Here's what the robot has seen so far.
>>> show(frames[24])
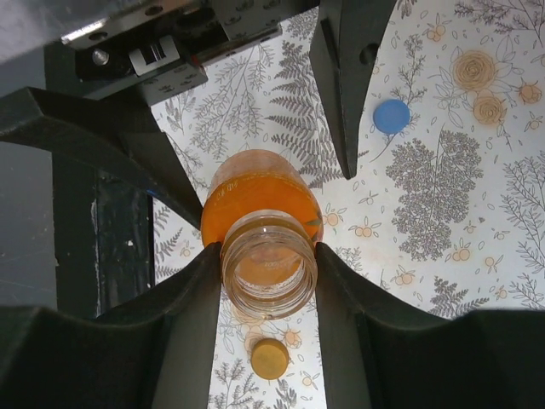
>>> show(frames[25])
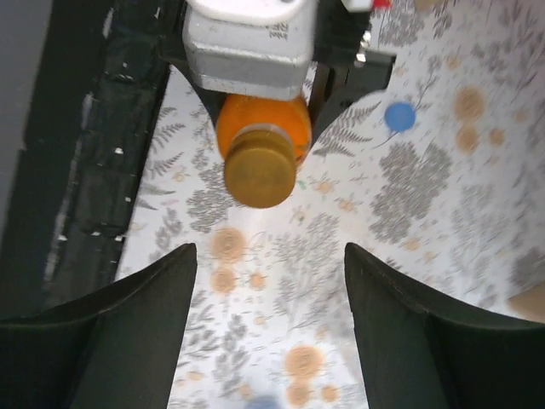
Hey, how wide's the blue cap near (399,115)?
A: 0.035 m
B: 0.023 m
A

